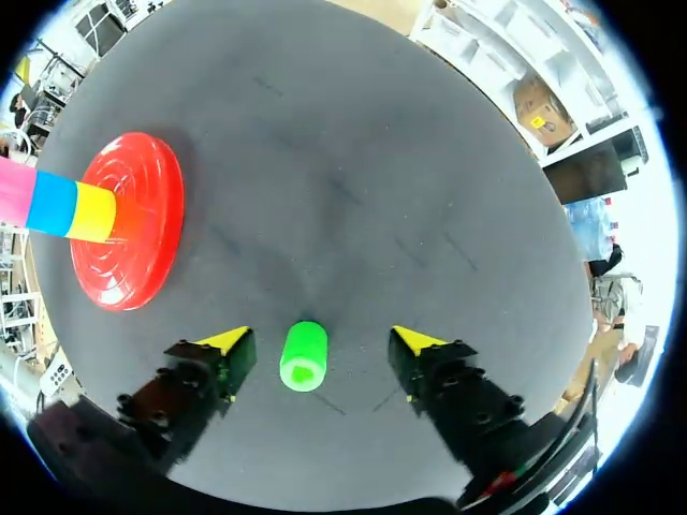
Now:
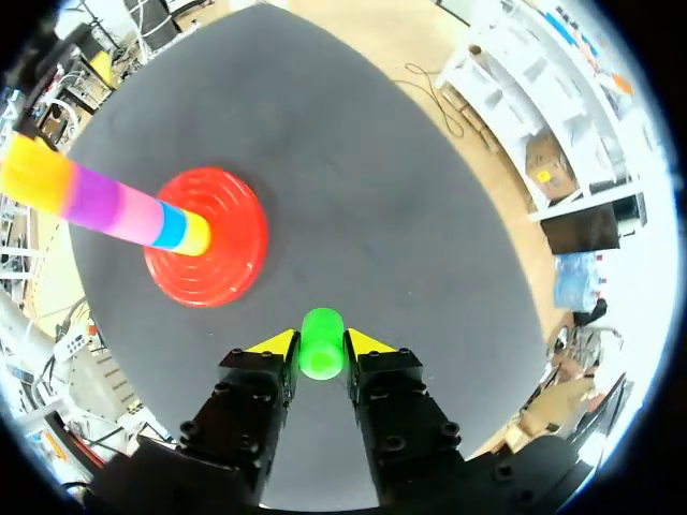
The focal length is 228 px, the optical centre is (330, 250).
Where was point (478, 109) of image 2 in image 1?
[456, 64]
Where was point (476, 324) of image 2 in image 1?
[520, 284]
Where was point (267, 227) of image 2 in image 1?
[183, 184]
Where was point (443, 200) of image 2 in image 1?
[437, 107]
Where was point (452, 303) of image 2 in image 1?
[485, 255]
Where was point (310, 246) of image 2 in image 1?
[240, 195]
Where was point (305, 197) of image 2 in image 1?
[229, 132]
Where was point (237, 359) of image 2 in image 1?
on the gripper
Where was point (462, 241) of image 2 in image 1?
[478, 161]
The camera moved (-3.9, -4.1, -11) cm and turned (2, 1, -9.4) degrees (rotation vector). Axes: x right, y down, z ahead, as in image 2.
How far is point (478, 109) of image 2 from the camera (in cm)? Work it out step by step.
Match in image 1: (456, 64)
Lens distortion: too large to triangulate
Depth by eye ≈ 93.7 cm
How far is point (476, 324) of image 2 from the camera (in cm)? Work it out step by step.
Match in image 1: (520, 284)
Lens distortion: too large to triangulate
Depth by eye ≈ 27.8 cm
